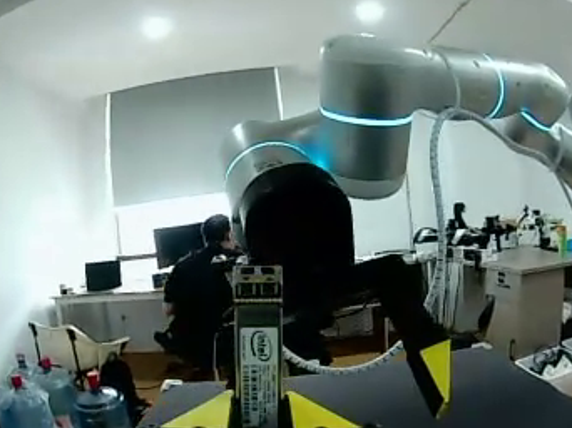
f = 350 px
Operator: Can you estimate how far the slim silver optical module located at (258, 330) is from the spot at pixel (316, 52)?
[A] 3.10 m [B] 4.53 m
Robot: [A] 3.10 m
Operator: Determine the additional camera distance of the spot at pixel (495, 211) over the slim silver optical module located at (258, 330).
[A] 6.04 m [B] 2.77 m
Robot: [B] 2.77 m
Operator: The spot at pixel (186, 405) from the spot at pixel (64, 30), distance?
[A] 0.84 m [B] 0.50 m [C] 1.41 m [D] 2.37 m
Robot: [D] 2.37 m
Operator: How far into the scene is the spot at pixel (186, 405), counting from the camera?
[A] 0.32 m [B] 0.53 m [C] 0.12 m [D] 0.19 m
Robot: [B] 0.53 m
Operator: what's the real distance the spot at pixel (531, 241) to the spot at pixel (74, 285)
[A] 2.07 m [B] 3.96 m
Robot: [B] 3.96 m
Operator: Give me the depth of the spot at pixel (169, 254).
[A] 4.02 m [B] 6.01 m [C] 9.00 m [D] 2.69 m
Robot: [D] 2.69 m
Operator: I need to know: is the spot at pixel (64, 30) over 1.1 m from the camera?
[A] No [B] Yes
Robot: [B] Yes
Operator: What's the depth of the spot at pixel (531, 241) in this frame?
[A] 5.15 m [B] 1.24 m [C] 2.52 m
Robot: [C] 2.52 m
